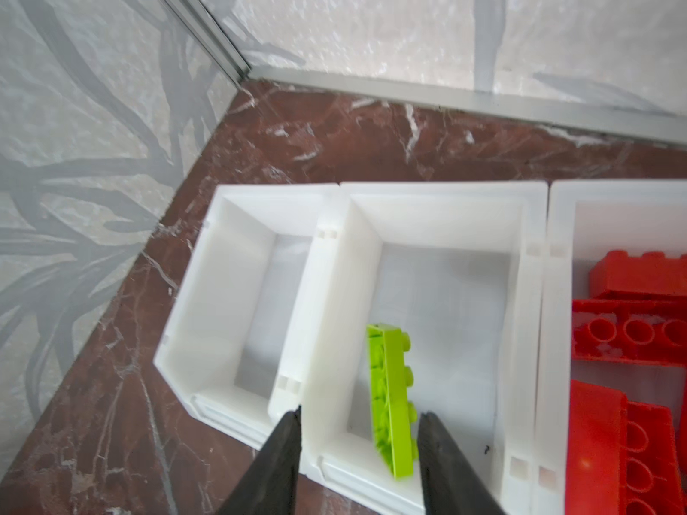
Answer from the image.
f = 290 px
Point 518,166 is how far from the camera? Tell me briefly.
About 9.0 in.

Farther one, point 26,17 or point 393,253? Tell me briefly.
I think point 26,17.

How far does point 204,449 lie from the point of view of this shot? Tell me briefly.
The camera is 10.8 in from point 204,449.

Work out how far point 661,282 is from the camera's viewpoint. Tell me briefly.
5.7 in, roughly.

